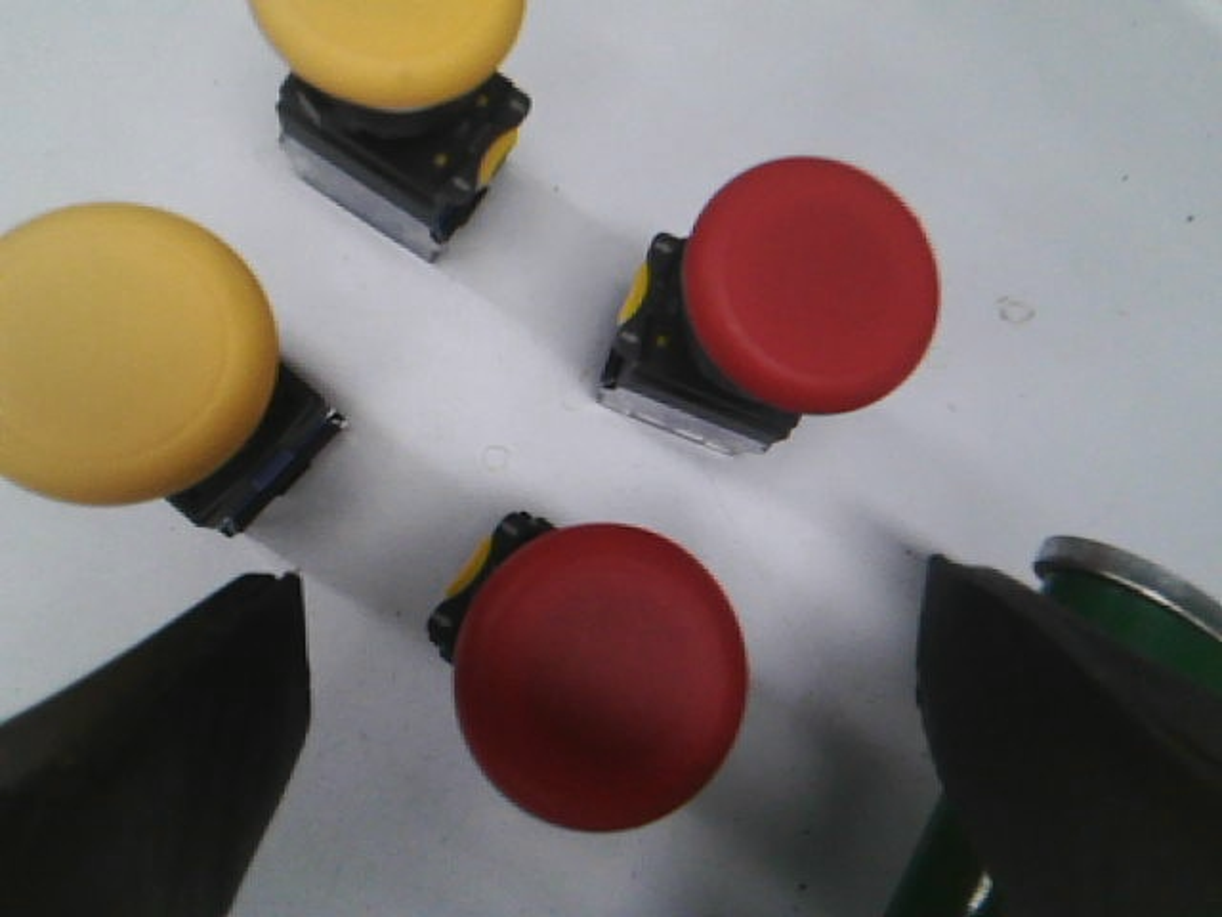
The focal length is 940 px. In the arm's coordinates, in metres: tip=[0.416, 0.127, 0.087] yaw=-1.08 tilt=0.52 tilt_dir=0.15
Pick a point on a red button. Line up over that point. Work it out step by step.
Red button: pixel (600, 660)
Spot straight below the gripper: (602, 682)
Offset right in the picture ~ -0.001 m
Offset up in the picture ~ 0.003 m
Picture right, in the arm's axes = (cos(yaw), sin(yaw)) = (cos(-1.08), sin(-1.08)) = (0.471, -0.882)
Picture up, in the arm's axes = (-sin(yaw), cos(yaw)) = (0.882, 0.471)
Move = offset right * picture right + offset up * picture up = -0.001 * (0.471, -0.882) + 0.003 * (0.882, 0.471) = (0.002, 0.002) m
Goal = tip + move = (0.416, 0.127) + (0.002, 0.002) = (0.418, 0.129) m
Length of the move = sqrt(0.002**2 + 0.002**2) = 0.003 m
Lined up before moving (within 0.02 m)? 0.003 < 0.02, so yes
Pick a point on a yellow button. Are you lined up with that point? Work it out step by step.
Yellow button: pixel (138, 329)
Spot straight below the gripper: (602, 682)
Offset right in the picture ~ -0.058 m
Offset up in the picture ~ 0.041 m
Picture right, in the arm's axes = (cos(yaw), sin(yaw)) = (cos(-1.08), sin(-1.08)) = (0.471, -0.882)
Picture up, in the arm's axes = (-sin(yaw), cos(yaw)) = (0.882, 0.471)
Move = offset right * picture right + offset up * picture up = -0.058 * (0.471, -0.882) + 0.041 * (0.882, 0.471) = (0.009, 0.070) m
Goal = tip + move = (0.416, 0.127) + (0.009, 0.070) = (0.425, 0.197) m
Length of the move = sqrt(0.009**2 + 0.070**2) = 0.071 m
Lined up (within 0.02 m)? 0.071 >= 0.02, so no
